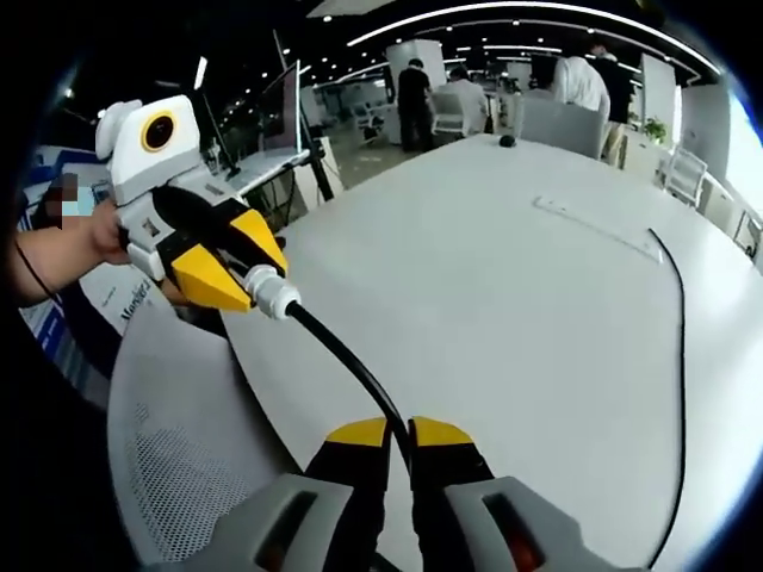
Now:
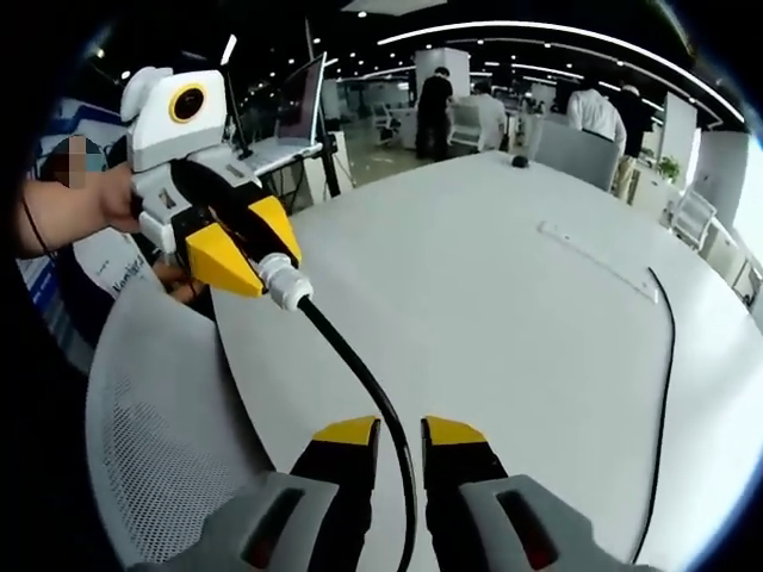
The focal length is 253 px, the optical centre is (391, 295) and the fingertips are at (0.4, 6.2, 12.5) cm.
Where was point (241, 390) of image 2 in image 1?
[261, 400]
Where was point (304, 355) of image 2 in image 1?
[316, 358]
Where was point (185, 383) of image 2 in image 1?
[204, 400]
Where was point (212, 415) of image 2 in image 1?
[235, 426]
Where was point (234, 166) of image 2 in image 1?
[213, 185]
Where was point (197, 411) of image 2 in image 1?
[219, 426]
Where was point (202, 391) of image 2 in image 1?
[222, 406]
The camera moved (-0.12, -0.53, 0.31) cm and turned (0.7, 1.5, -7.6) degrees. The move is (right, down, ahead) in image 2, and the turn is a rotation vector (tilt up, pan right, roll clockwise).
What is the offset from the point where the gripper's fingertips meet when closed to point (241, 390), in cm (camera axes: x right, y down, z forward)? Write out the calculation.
Match in image 1: (261, 400)
Lens distortion: too large to triangulate
Depth by eye ≈ 24.4 cm
Right of the camera ≈ -17.7 cm
Down from the camera ≈ 11.2 cm
Offset = (right, down, depth) - fingertips = (-17.7, 11.2, 24.4) - (0.4, 6.2, 12.5) = (-18.1, 5.0, 11.9) cm
Is that point where the fingertips would close? no
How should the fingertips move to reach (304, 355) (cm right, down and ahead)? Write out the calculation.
Match in image 1: (316, 358)
Lens distortion: small
With the camera's turn undone = (316, 358) rotated by (-0.7, -1.5, 7.6) degrees = (301, 351)
Disparity in y = 351 - 355 = -4 px, too small to triangulate
Depth by eye ≈ 27.6 cm
Right of the camera ≈ -10.1 cm
Down from the camera ≈ 7.0 cm
Offset = (right, down, depth) - fingertips = (-10.1, 7.0, 27.6) - (0.4, 6.2, 12.5) = (-10.5, 0.8, 15.1) cm
Is that point where the fingertips would close? no
